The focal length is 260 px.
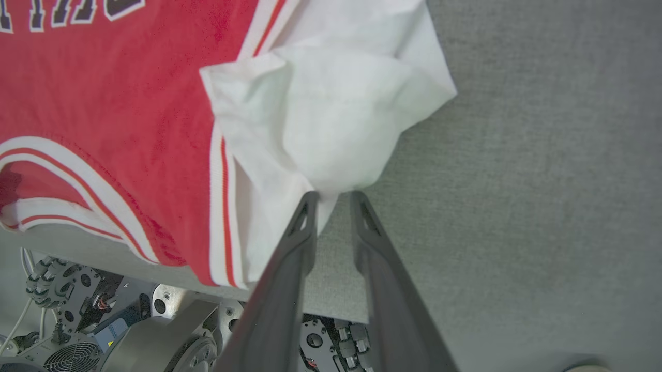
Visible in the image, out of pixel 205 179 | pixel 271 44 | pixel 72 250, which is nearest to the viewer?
pixel 271 44

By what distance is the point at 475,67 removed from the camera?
108 millimetres

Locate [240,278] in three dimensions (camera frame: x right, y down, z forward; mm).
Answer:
(-50, 53, 139)

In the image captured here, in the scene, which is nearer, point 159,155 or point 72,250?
point 159,155

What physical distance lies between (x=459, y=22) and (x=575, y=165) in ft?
0.270

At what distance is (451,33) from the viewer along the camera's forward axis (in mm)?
107

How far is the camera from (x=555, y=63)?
0.104 meters

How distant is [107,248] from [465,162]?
234 millimetres

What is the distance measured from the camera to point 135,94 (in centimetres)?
12.6

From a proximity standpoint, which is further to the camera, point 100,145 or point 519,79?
point 100,145

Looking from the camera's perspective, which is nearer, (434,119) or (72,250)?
(434,119)

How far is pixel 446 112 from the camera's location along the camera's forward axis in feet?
0.373

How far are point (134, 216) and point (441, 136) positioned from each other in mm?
171

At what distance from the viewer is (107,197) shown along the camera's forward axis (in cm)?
14.2

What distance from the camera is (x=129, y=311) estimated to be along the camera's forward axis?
447 mm

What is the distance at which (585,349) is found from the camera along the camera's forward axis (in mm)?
135

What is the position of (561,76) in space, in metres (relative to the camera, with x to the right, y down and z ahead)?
(0.100, -0.046, 0.104)

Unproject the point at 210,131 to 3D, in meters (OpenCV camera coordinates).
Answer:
(-0.058, -0.025, 0.122)

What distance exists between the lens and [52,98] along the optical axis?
0.136m

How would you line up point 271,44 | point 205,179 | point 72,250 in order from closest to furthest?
point 271,44 < point 205,179 < point 72,250

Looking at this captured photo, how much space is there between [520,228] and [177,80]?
0.182m

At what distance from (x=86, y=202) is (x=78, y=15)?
104mm

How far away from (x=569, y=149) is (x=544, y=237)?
4.4 cm
